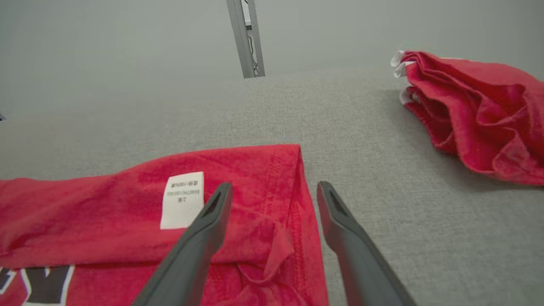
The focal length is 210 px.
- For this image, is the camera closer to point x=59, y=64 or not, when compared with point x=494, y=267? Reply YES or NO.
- NO.
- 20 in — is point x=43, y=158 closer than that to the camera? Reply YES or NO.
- YES.
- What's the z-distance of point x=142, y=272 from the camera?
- 4.9 in.
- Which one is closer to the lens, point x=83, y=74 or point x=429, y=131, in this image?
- Point x=429, y=131.
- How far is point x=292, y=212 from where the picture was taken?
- 5.4 in.
